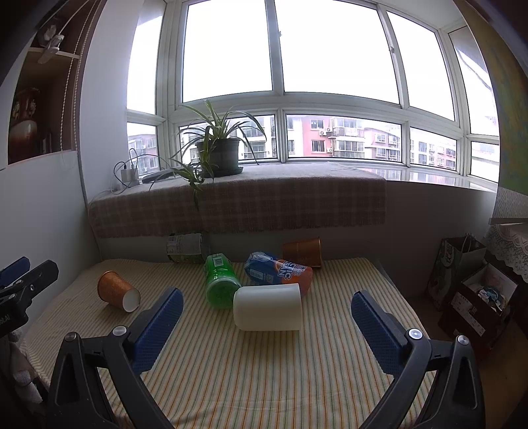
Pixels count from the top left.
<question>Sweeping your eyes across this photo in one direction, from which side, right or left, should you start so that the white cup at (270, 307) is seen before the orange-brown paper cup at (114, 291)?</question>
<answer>right</answer>
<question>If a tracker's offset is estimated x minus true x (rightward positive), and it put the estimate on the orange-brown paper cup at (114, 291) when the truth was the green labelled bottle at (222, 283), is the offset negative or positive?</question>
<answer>negative</answer>
